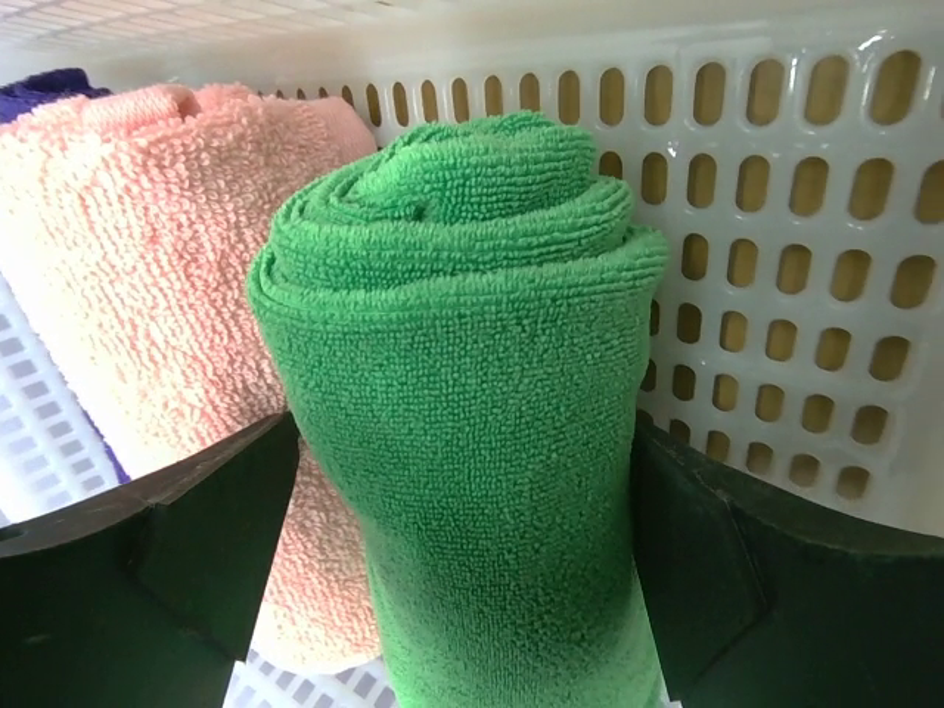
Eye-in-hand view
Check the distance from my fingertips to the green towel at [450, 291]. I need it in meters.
I'd put it at 0.066 meters.

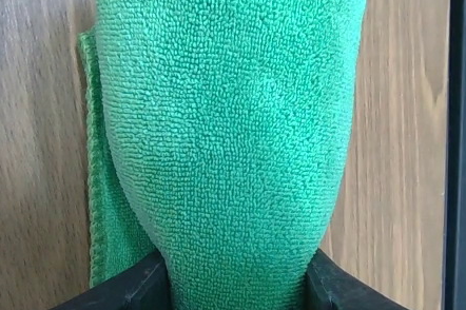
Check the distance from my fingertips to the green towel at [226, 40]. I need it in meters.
I'd put it at 0.078 meters.

